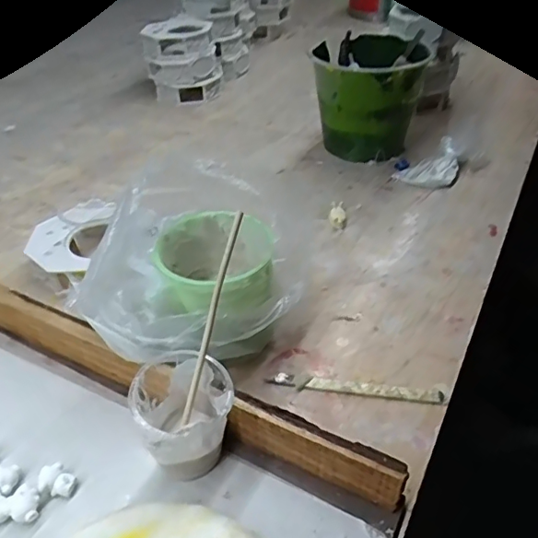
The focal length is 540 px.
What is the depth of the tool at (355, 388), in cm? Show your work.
Edges: (264, 379), (446, 397)
True span across the line of sight: about 15.2 cm
Span in the image = sqrt((446 - 264)^2 + (397 - 379)^2) = 183 px
Depth = focal length * true span / span in the image = 540 * 15.2 / 183 = 44.9 cm
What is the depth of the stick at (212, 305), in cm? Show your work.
Edges: (239, 210), (183, 426)
True span across the line of sight: about 15.1 cm
Span in the image = sqrt((239 - 183)^2 + (426 - 210)^2) = 223 px
Depth = focal length * true span / span in the image = 540 * 15.1 / 223 = 36.6 cm
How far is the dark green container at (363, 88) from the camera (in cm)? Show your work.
Edges: (367, 33), (367, 162)
True span across the line of sight: about 17.1 cm
Span in the image = 162 - 33 = 129 px
Depth = focal length * true span / span in the image = 540 * 17.1 / 129 = 71.6 cm
